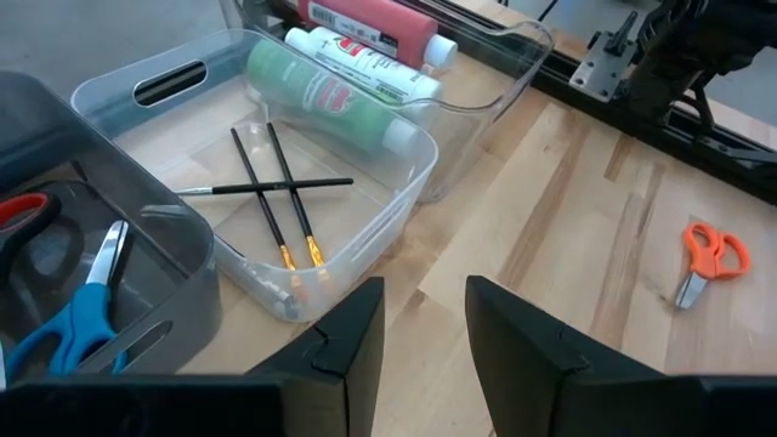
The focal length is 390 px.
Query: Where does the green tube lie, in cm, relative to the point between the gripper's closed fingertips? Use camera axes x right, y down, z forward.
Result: -9.0, -13.6, 22.5
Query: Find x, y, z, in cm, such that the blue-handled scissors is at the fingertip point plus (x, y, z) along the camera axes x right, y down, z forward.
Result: -17.9, 3.5, 10.0
